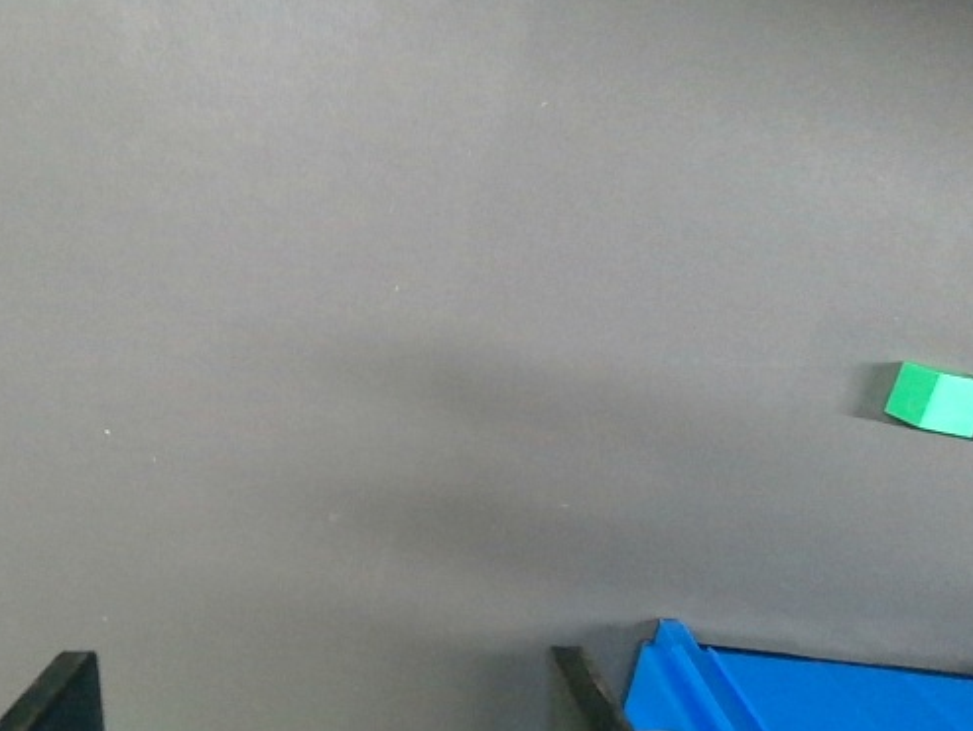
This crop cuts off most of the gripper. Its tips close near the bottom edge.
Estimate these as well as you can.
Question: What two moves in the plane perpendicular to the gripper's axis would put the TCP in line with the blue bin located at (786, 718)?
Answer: 26.5 cm right, then 15.4 cm down.

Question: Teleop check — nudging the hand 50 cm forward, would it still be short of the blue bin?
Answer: No.

